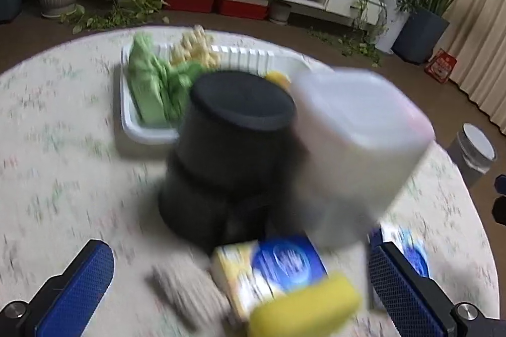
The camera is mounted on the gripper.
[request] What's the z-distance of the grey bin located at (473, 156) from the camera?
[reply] 93.8 cm.
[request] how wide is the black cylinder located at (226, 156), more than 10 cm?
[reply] No.
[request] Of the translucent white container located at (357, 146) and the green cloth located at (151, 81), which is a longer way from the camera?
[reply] The green cloth.
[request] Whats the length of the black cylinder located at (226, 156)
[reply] 13.0 cm.
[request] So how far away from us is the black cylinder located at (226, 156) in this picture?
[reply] 17.9 cm.
